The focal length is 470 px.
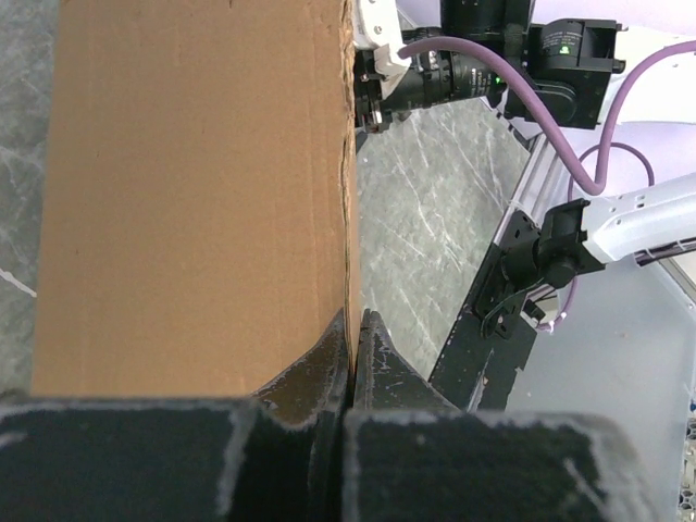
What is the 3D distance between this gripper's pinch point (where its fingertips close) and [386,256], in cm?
41.9

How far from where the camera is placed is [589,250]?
508 mm

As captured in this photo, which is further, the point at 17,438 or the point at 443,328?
the point at 443,328

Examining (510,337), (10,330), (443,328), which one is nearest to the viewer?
(10,330)

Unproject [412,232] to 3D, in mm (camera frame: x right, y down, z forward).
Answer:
(83, -37, 594)

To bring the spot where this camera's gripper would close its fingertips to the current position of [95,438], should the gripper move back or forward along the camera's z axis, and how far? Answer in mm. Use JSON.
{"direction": "back", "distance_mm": 116}

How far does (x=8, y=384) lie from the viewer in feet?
1.208

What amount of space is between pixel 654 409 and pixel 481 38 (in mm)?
689

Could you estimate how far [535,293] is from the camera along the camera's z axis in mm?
655

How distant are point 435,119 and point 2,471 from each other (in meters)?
0.696

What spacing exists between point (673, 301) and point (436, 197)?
0.575 metres

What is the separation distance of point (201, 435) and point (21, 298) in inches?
17.02

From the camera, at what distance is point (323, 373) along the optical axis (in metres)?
0.093

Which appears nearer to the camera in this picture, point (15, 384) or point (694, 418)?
point (15, 384)

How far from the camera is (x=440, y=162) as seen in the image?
2.148 ft

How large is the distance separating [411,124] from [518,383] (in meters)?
0.380

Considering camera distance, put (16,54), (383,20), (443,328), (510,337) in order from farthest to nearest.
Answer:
1. (510,337)
2. (443,328)
3. (16,54)
4. (383,20)

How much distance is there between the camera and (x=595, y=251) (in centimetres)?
50.7

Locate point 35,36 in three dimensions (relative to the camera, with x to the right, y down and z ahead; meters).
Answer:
(-0.285, -0.206, 0.449)

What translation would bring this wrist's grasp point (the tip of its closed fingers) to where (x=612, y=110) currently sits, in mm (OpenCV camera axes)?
(203, -137, 204)

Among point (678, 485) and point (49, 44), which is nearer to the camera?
point (49, 44)

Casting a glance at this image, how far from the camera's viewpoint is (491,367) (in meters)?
0.588

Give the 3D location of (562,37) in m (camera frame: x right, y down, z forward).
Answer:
(0.168, -0.175, 0.355)

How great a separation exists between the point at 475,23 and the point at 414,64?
55 millimetres

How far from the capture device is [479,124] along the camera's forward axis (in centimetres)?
72.0

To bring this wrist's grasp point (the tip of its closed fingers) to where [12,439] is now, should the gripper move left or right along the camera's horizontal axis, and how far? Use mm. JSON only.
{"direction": "left", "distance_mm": 28}

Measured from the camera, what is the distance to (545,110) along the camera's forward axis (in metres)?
0.348
